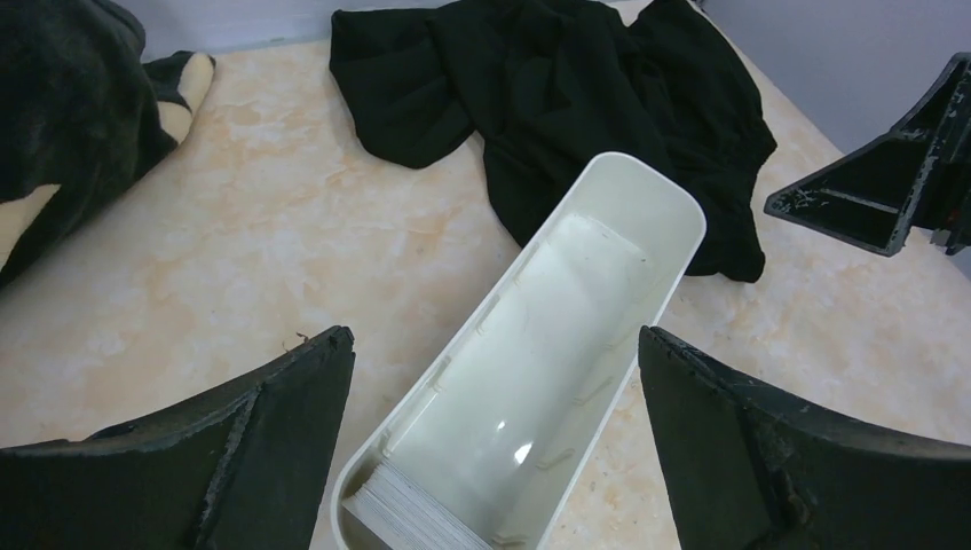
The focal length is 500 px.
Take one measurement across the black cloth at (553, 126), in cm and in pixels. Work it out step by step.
Actual size: about 42.0 cm
Edges: (349, 108), (774, 146)
Size in pixels = sqrt((774 - 349)^2 + (146 - 108)^2) = 427 px
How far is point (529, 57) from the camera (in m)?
0.469
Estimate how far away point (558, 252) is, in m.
0.430
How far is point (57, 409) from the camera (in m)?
0.289
